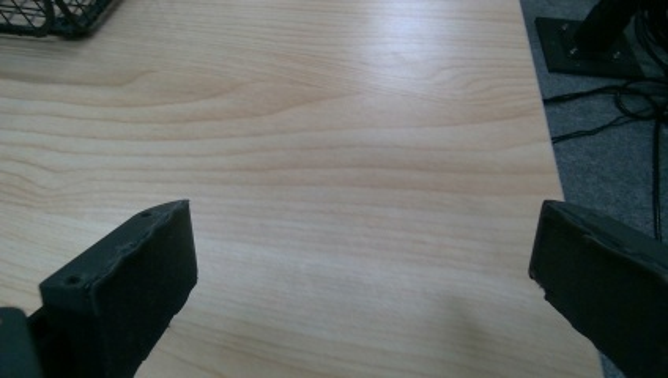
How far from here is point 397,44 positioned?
189mm

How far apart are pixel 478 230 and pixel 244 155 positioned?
3.97 inches

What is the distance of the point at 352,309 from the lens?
116mm

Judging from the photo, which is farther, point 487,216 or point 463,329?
point 487,216

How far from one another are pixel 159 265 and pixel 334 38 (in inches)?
6.36

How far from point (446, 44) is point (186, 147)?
147 mm

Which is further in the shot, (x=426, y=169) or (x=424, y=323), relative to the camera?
(x=426, y=169)

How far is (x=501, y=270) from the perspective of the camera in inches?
4.86

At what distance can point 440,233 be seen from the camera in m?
0.13

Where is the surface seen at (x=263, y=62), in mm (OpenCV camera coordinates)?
(-37, -67, 182)

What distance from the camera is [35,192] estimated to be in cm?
14.0

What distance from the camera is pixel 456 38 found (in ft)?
0.63

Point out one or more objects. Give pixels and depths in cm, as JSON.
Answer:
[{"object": "basket", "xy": [48, 16], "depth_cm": 18.4}]

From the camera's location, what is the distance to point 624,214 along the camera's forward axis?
34.05 inches

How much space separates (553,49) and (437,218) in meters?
1.33

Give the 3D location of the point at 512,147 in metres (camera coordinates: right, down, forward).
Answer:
(0.080, -0.018, 0.152)

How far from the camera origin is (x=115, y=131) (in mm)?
157

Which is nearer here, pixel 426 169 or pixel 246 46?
pixel 426 169
